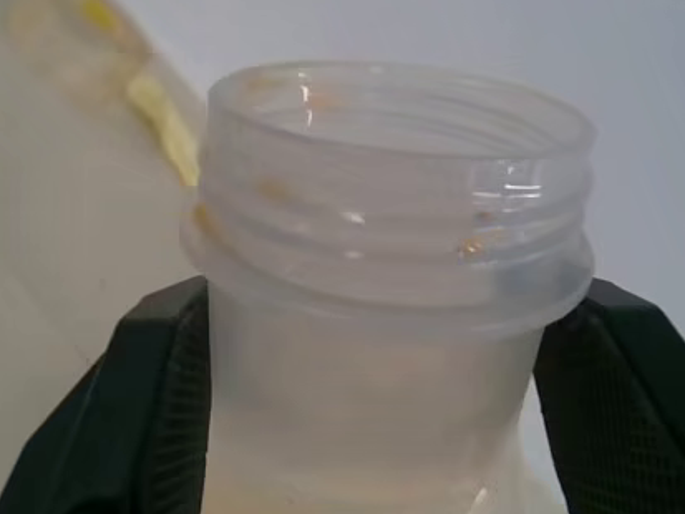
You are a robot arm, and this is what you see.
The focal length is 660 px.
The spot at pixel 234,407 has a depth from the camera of 8.8 cm.
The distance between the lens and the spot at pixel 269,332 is 7.8 cm.
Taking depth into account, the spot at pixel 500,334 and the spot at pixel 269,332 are 2.7 cm apart.
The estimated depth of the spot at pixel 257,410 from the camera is 8.7 cm.
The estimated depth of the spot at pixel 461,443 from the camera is 9.1 cm.
